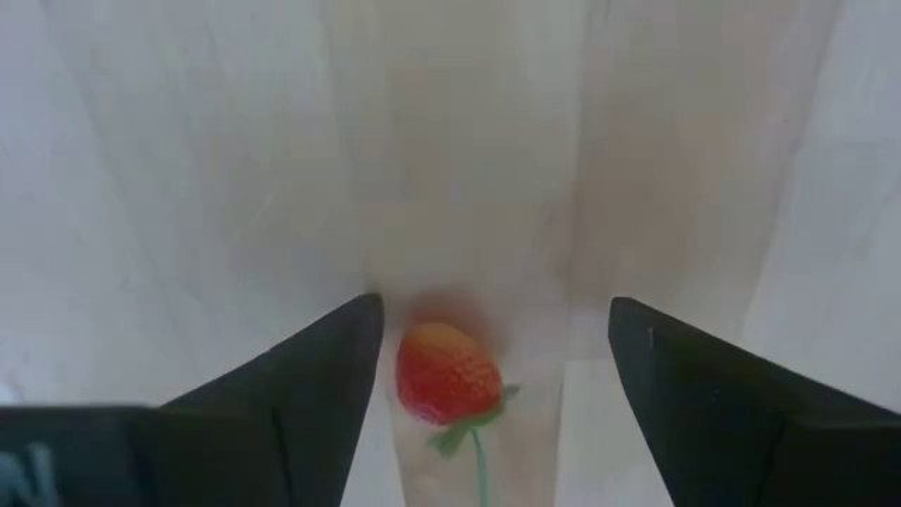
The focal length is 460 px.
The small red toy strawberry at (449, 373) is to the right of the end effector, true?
No.
